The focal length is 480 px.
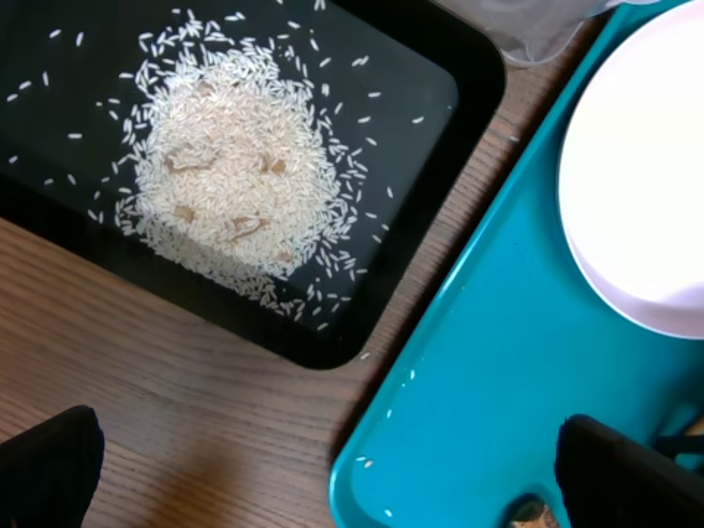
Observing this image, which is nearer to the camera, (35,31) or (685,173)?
(35,31)

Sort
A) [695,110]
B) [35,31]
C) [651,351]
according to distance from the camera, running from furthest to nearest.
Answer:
[651,351]
[695,110]
[35,31]

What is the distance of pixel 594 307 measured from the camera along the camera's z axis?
0.970 ft

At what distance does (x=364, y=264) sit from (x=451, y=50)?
0.124 metres

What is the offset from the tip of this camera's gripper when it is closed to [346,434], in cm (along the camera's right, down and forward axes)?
(0.2, 7.3, 20.3)

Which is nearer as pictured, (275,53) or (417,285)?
(275,53)

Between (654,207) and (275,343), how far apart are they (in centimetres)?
23.3

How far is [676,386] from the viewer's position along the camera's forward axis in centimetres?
30.9

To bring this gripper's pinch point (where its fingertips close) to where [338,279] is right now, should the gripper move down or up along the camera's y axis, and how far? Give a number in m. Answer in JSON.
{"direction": "up", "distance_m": 0.025}

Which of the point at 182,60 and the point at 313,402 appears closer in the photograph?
the point at 182,60

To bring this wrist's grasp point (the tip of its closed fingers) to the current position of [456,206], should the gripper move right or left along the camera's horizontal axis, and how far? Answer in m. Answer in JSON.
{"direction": "right", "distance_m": 0.066}

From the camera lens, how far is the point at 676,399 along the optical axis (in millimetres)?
310

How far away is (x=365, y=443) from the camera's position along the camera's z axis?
297 millimetres

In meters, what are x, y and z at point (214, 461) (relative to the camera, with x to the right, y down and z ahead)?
(-0.086, 0.123, 0.293)

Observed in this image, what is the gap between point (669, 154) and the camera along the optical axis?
279 mm

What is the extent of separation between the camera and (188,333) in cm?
27.9

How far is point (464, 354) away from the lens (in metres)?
0.293

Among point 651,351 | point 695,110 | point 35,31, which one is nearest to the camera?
point 35,31

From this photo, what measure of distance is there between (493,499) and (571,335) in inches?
4.64

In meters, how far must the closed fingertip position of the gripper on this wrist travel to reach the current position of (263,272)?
0.186

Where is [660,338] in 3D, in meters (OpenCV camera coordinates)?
(0.192, 0.046, 0.302)

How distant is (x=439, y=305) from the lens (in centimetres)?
28.0

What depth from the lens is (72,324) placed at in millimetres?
272

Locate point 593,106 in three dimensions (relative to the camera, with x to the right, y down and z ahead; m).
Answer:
(0.131, -0.086, 0.264)

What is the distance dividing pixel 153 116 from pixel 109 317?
119mm

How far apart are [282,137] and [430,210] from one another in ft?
0.296

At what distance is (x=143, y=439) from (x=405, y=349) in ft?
0.559
